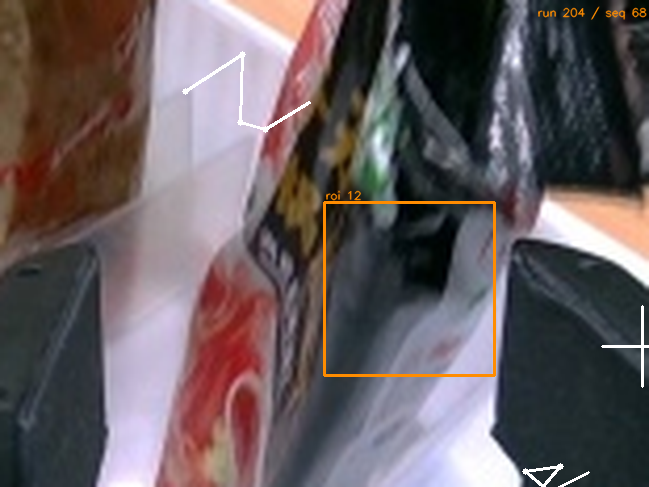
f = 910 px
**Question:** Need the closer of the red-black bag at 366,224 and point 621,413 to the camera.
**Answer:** point 621,413

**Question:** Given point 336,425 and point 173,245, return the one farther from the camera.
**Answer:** point 173,245

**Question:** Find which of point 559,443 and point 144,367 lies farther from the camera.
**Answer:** point 144,367

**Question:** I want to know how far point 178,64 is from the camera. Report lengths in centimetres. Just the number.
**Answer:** 31.4

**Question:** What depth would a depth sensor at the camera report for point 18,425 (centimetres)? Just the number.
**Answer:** 6.9

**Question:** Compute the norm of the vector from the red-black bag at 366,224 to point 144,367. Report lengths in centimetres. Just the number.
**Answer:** 19.3

